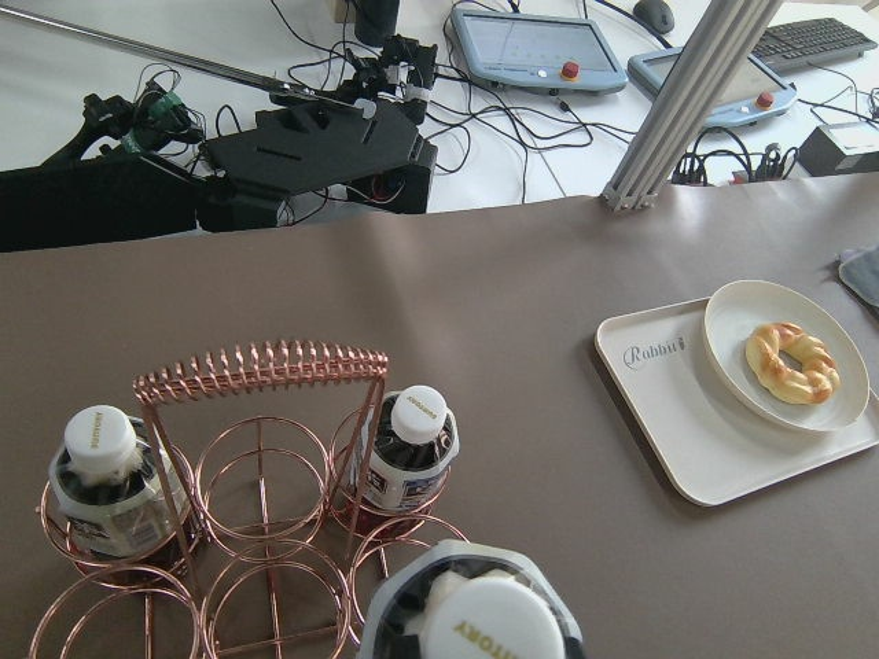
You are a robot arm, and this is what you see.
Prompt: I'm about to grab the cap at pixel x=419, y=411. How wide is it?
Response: Approximately 1.2 in.

